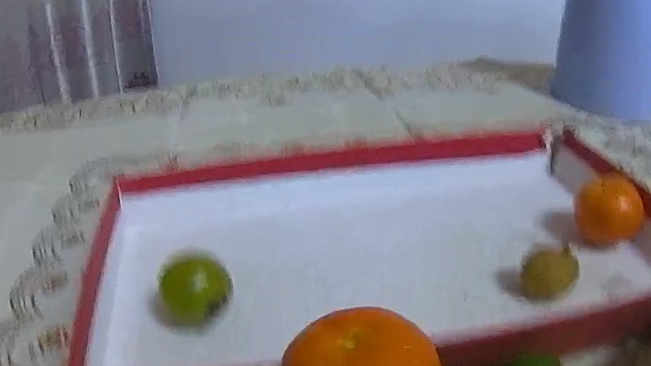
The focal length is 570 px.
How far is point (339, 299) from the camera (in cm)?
28.5
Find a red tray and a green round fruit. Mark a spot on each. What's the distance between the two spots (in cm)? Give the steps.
Red tray: pixel (422, 229), depth ≈ 34.5 cm
Green round fruit: pixel (195, 286), depth ≈ 24.9 cm
Offset across the image ≈ 11.6 cm
Depth offset = 34.5 − 24.9 = 9.6 cm
Distance = √(offset across the image² + depth offset²) = √(11.6² + 9.6²) = 15.1 cm
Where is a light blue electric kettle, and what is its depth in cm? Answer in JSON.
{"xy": [628, 54], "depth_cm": 53.5}
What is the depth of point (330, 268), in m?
0.309
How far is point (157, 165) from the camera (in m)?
0.443
